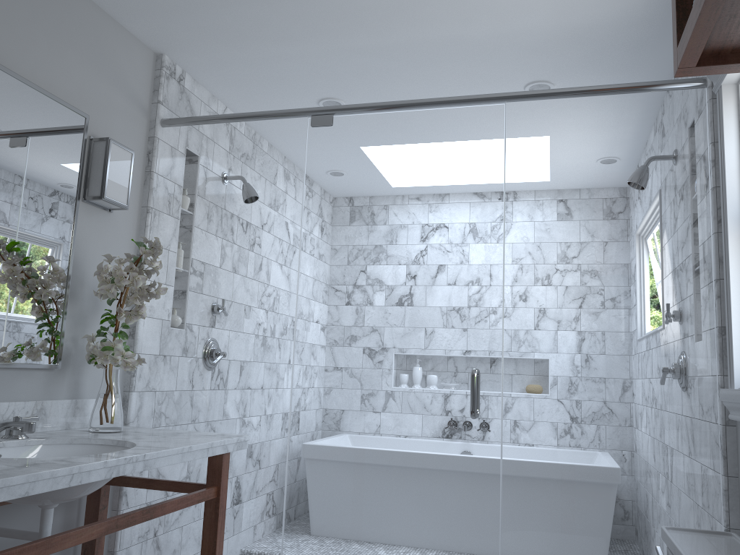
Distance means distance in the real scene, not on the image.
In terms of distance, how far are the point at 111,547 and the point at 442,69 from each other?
99.6 inches

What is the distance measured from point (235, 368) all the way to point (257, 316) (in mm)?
634

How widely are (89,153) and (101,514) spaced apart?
1.40m

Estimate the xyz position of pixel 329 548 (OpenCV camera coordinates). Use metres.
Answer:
(-0.33, 2.16, 5.12)

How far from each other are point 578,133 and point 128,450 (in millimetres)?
6100

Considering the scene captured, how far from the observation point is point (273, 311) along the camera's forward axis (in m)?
6.39

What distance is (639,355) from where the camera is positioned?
6107 mm

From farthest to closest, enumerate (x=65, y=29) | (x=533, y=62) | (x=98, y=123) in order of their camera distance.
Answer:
(x=533, y=62)
(x=98, y=123)
(x=65, y=29)

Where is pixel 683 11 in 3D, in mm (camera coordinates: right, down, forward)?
(584, -495, 1196)

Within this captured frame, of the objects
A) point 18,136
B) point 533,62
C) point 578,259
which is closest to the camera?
point 18,136

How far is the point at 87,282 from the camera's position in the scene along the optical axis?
2518 mm

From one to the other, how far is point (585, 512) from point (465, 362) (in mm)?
1909

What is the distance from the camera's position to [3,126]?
2104 mm

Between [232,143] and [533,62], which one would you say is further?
[232,143]

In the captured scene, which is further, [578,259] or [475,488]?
[578,259]

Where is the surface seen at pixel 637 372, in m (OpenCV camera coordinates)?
(2.56, 0.91, 6.12)

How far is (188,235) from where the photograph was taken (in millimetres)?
6303

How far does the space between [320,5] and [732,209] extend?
5.48 feet

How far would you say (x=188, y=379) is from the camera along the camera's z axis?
5487 mm

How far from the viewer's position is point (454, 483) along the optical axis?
5.23m

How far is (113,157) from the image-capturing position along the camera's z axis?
8.32ft

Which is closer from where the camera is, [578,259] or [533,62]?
[533,62]

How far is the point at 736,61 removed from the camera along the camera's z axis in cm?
116
